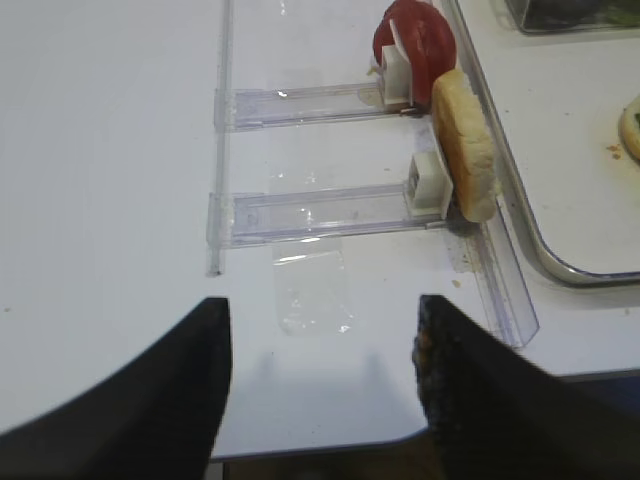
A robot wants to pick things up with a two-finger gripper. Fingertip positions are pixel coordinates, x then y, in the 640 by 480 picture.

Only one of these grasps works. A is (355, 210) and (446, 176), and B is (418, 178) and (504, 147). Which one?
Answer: B

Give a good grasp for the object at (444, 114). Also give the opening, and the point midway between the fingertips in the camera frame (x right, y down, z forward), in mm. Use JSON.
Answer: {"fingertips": [[397, 152], [510, 142]], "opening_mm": 64, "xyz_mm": [76, -39, 280]}

